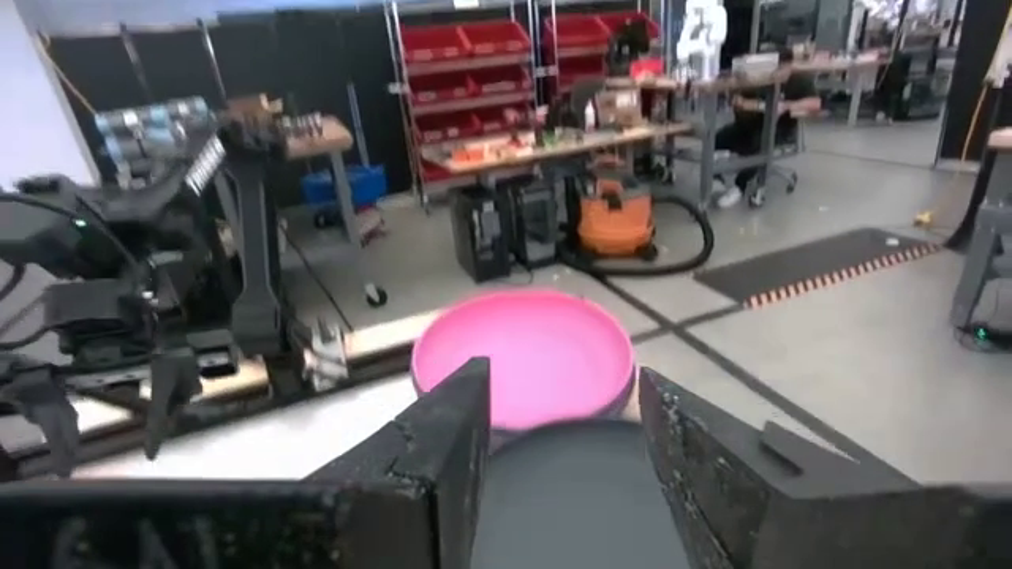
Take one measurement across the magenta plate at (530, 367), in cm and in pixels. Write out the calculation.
True size ≈ 19.3 cm
Edge pixels: (413, 382), (628, 338)
Size in pixels = √((628 - 413)² + (382 - 338)²) = 219 px
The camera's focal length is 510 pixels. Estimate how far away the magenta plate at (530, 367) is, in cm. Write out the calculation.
Distance = focal length · true size / size in pixels = 510 · 19.3 / 219 = 44.9 cm
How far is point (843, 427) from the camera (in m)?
1.709
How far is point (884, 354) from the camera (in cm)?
203.8
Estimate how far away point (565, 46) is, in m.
4.396
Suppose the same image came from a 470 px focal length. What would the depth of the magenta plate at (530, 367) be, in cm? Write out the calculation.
Distance = focal length · true size / size in pixels = 470 · 19.3 / 219 = 41.4 cm
